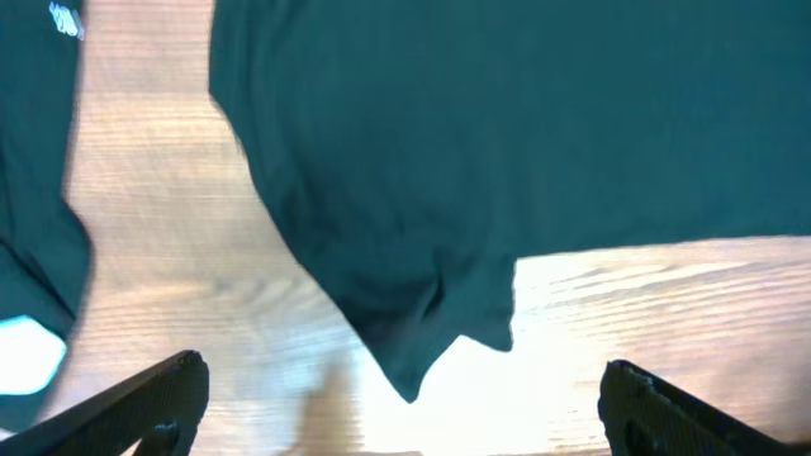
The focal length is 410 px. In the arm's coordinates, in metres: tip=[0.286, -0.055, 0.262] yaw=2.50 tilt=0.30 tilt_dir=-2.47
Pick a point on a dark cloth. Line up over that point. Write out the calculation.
Dark cloth: pixel (474, 133)
Going straight down, the gripper lands at: (382, 214)
Offset right in the picture ≈ 0.084 m
Offset up in the picture ≈ 0.074 m
Picture right, in the arm's axes = (cos(yaw), sin(yaw)) = (cos(2.50), sin(2.50)) = (-0.801, 0.598)
Picture up, in the arm's axes = (-sin(yaw), cos(yaw)) = (-0.598, -0.801)
Move = offset right * picture right + offset up * picture up = 0.084 * (-0.801, 0.598) + 0.074 * (-0.598, -0.801) = (-0.112, -0.009) m
Target = tip + move = (0.286, -0.055) + (-0.112, -0.009) = (0.174, -0.064) m
Length of the move = sqrt((-0.112)^2 + (-0.009)^2) = 0.112 m
Already lined up (within 0.02 m)? 0.112 >= 0.02, so no
